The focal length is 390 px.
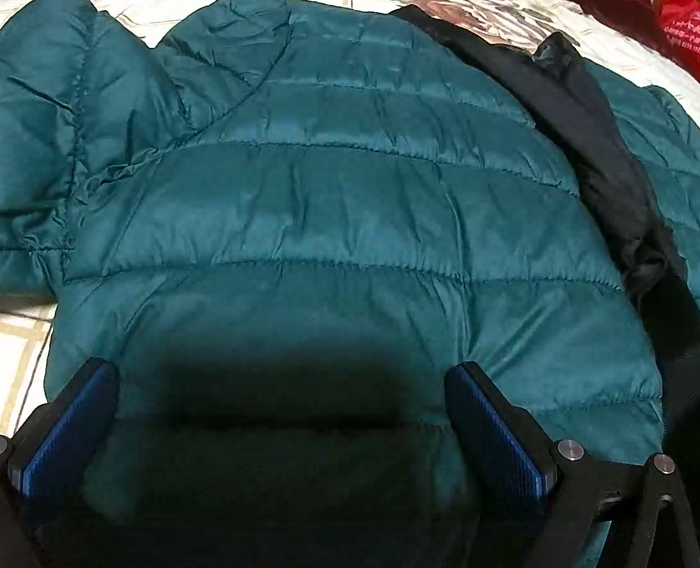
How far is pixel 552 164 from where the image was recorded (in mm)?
165

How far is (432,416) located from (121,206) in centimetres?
11.5

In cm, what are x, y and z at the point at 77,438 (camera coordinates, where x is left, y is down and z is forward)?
(6.1, 3.7, 7.0)

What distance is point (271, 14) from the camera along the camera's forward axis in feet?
0.61

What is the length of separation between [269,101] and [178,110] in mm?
38

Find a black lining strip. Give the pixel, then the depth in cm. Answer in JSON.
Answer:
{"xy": [600, 155], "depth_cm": 16.4}

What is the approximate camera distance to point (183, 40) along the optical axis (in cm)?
17.7

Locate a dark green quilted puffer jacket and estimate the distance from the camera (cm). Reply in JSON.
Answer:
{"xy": [325, 198], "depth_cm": 12.5}

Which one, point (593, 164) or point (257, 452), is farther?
point (593, 164)

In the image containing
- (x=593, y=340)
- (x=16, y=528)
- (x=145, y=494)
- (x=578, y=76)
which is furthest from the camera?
(x=578, y=76)

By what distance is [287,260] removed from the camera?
0.368 ft

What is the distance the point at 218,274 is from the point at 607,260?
5.84 inches

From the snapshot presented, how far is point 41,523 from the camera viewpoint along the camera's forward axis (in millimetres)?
49

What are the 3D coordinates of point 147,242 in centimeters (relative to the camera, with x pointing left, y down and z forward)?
(6.0, -1.2, 10.6)

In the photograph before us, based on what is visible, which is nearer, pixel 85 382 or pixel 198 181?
pixel 85 382

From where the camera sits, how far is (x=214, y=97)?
14.4 centimetres

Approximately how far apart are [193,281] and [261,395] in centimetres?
3.8

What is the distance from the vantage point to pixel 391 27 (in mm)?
209

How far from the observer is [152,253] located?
0.11 m
